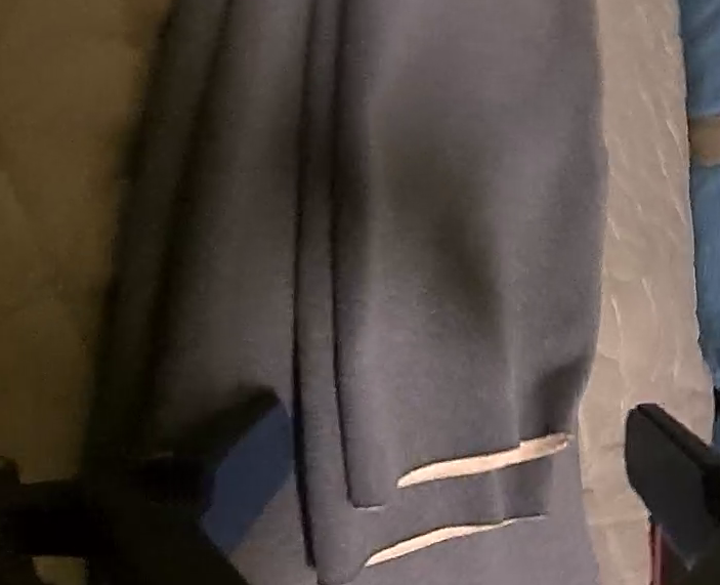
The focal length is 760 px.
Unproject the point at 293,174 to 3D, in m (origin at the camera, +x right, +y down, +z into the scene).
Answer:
(-0.014, -0.024, 0.155)

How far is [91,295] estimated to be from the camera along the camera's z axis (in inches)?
5.16

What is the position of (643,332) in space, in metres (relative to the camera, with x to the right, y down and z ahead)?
(0.148, 0.022, 0.380)

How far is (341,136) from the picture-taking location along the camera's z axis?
15.7cm

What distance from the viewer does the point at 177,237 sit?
139 millimetres

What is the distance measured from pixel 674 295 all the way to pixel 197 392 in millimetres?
411

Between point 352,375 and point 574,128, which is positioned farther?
point 574,128

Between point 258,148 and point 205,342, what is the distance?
40 millimetres

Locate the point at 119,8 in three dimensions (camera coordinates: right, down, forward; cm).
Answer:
(-4.9, -5.5, 13.8)

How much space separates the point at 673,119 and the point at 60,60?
1.667ft

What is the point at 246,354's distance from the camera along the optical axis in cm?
14.1

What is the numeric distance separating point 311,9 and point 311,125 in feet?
0.089

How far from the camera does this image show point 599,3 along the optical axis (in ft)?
1.381

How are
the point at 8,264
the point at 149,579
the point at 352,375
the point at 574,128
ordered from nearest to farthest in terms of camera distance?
1. the point at 149,579
2. the point at 8,264
3. the point at 352,375
4. the point at 574,128

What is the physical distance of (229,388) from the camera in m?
0.138

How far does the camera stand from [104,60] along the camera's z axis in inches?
5.34

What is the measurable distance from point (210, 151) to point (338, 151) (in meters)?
0.029

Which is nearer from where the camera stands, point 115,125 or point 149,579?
point 149,579

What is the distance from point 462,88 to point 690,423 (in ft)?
1.205

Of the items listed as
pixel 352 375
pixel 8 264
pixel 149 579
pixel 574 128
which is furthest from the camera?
pixel 574 128

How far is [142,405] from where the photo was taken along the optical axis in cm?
13.2

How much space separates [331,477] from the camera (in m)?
0.156

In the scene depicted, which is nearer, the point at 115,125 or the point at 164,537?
the point at 164,537
